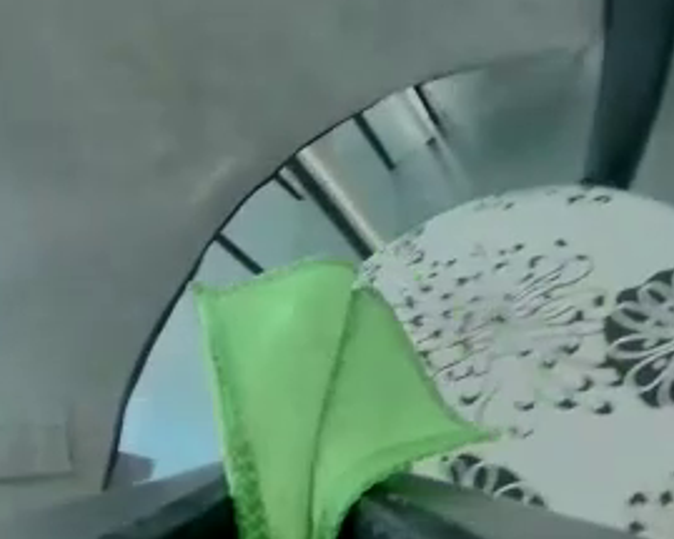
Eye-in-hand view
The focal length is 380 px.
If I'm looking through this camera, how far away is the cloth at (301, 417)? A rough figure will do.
about 4 inches

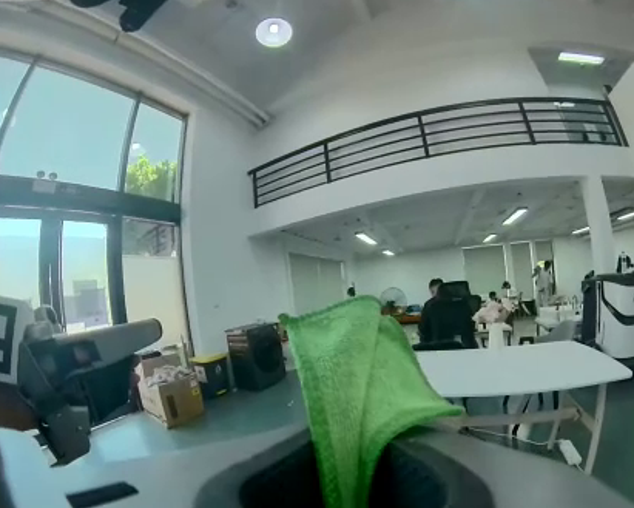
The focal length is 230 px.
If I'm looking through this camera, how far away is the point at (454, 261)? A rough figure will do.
about 234 inches

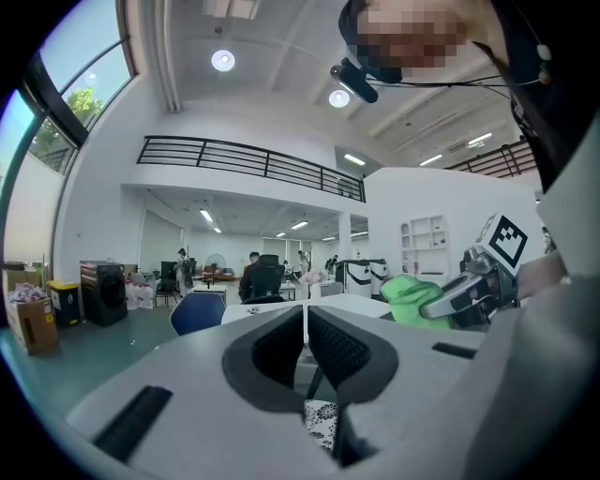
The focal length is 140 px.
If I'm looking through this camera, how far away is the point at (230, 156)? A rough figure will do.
about 105 inches

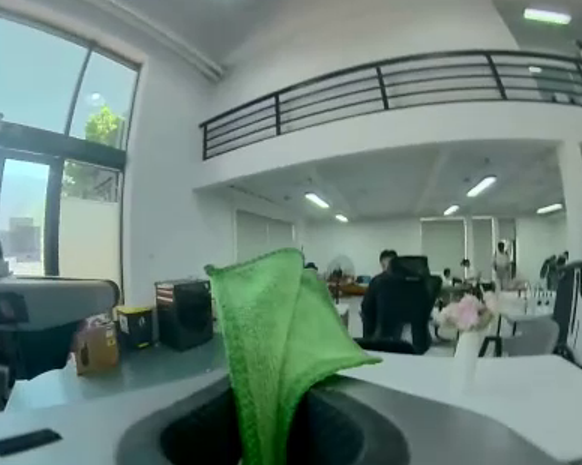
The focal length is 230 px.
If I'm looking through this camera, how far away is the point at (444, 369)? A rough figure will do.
about 27 inches

